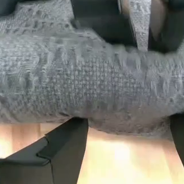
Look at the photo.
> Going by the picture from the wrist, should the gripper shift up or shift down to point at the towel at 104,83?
up
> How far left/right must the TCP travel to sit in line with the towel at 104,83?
16 mm to the left
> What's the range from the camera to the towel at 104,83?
83 mm
